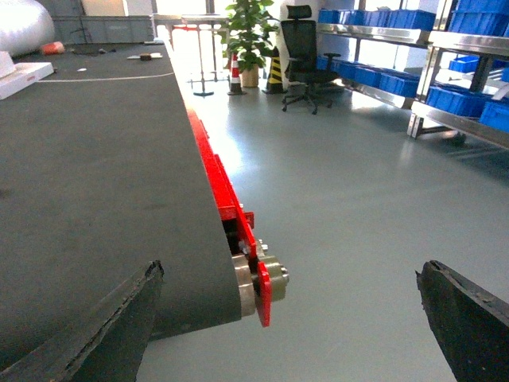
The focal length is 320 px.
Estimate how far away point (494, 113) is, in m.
2.216
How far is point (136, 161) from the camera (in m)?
0.696
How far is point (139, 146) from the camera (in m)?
0.771
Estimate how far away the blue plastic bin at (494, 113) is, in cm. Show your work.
Actual size ≈ 17.7 cm
Edges: (494, 102), (494, 127)
Size in the image = 127 - 102 = 25 px
Distance = focal length · actual size / size in the image = 320 · 17.7 / 25 = 226.6 cm
